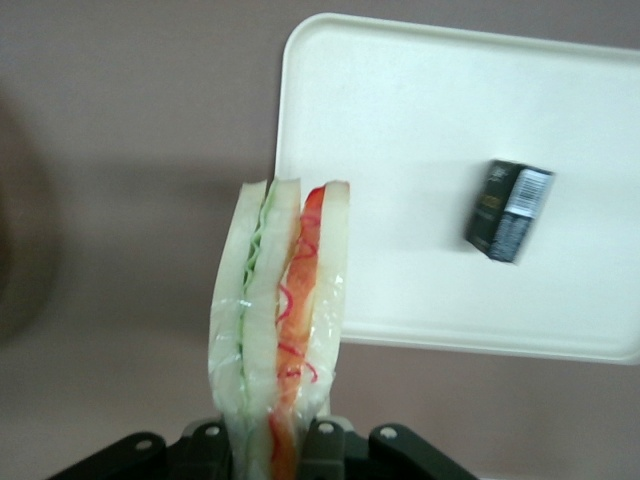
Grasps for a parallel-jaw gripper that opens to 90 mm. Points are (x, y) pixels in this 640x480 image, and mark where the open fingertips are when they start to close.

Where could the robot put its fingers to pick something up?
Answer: [[483, 258], [519, 154]]

